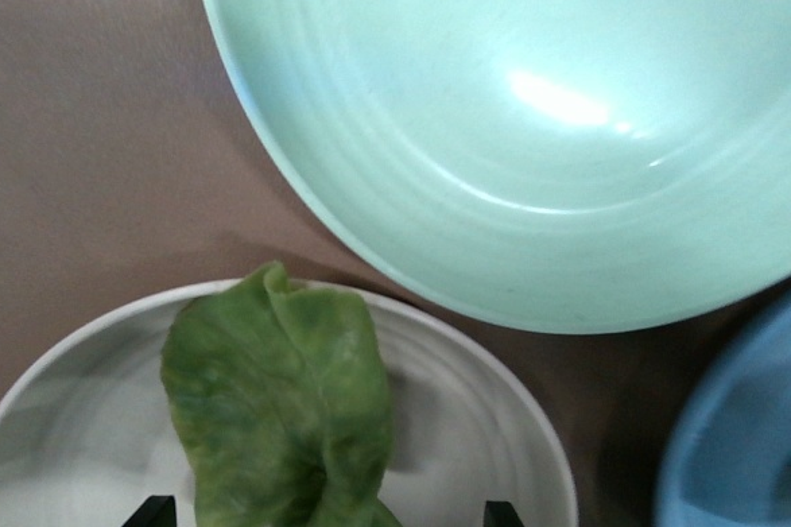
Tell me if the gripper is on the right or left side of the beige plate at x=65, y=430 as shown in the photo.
right
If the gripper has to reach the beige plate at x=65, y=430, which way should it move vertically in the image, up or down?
up
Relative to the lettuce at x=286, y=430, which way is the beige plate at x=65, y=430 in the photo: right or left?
left
